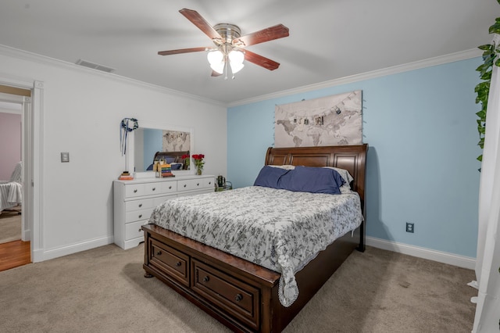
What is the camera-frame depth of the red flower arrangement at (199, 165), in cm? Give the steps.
Edges: (198, 153), (199, 175)
Real size across the line of sight ≈ 40.5 cm
Size in the image = √((199 - 198)² + (175 - 153)²) = 22 px
Focal length ≈ 240 px
Depth = focal length × real size / size in the image = 240 × 40.5 / 22 = 441.8 cm
